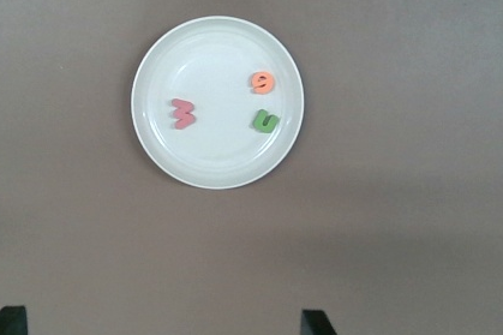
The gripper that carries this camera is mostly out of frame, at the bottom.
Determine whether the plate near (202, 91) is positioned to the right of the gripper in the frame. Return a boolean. True
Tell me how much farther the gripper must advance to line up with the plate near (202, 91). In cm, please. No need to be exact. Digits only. 40
